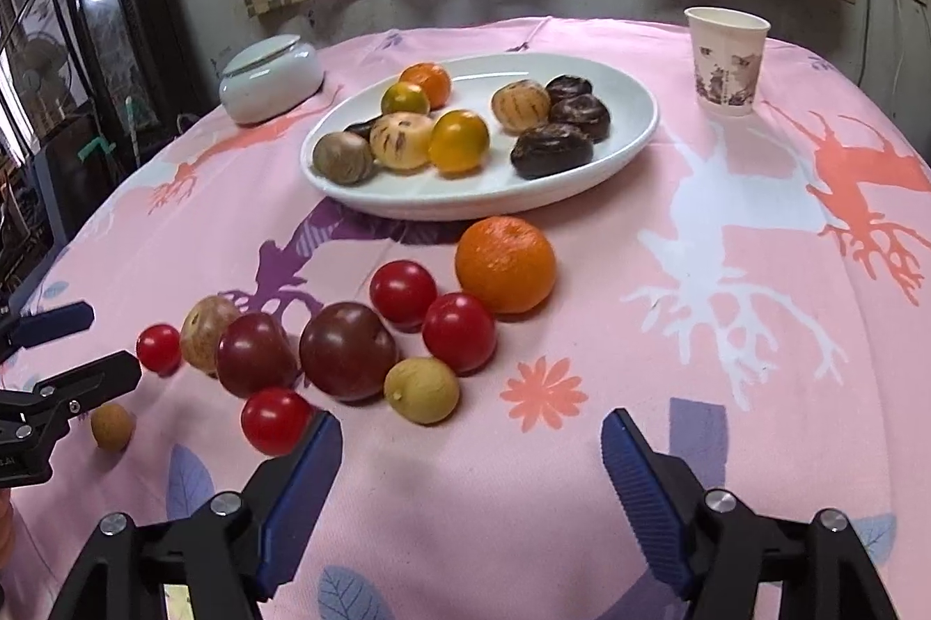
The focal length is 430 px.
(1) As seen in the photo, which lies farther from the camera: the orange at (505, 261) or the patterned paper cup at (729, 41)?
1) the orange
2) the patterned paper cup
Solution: 2
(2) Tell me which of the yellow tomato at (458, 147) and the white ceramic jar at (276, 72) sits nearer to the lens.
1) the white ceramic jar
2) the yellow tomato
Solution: 2
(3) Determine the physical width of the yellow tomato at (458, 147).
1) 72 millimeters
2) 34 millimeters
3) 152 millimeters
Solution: 2
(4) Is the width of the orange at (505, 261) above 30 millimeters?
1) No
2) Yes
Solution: 2
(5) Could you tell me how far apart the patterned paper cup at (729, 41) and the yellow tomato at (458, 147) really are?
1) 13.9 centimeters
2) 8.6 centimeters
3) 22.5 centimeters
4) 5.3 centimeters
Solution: 3
